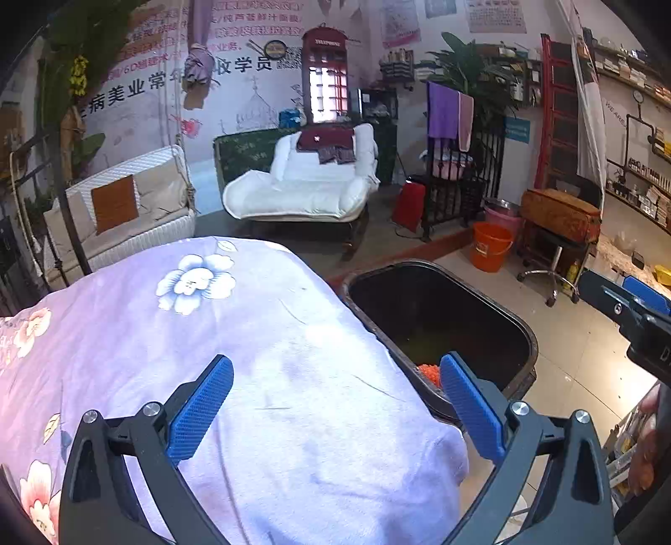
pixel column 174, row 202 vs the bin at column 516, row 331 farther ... Pixel column 174, row 202.
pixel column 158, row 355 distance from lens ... 24.8 cm.
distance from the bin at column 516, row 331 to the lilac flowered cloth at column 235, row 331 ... 38.6 cm.
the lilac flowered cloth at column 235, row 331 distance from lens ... 27.4 cm.
